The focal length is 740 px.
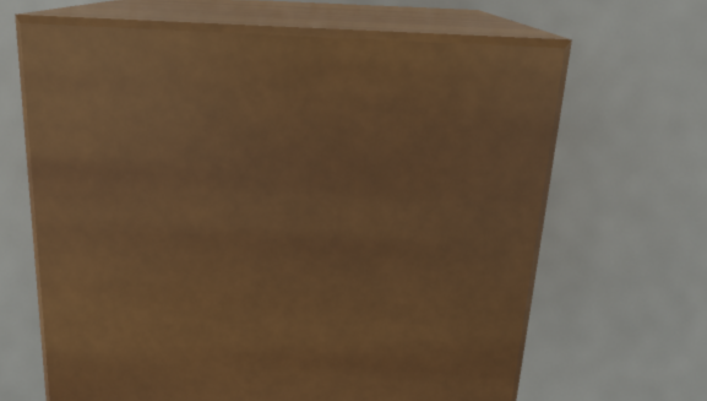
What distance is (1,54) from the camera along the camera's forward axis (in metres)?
0.092

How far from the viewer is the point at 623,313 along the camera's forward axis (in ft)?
0.339

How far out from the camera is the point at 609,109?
0.095m

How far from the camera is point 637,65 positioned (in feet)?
0.307

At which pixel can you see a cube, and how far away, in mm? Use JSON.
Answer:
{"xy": [287, 239], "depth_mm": 57}

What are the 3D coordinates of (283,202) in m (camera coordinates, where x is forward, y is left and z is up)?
(0.056, 0.005, 0.000)

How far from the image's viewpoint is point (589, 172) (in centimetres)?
9.7

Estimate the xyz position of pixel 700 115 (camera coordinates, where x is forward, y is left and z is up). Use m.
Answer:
(0.096, -0.043, 0.010)

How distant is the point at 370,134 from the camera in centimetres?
5.5

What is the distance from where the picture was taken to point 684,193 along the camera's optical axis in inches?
3.88

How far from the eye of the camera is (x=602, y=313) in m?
0.103
